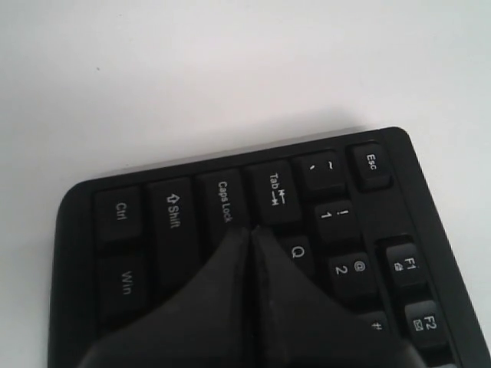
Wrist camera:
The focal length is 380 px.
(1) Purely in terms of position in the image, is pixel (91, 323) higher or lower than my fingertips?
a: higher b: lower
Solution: b
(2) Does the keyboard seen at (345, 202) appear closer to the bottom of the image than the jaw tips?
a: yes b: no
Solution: b
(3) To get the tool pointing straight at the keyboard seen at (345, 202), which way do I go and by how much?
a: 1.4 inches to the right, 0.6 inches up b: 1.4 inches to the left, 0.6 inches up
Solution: a
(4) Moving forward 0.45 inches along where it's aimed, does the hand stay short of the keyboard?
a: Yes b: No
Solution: a
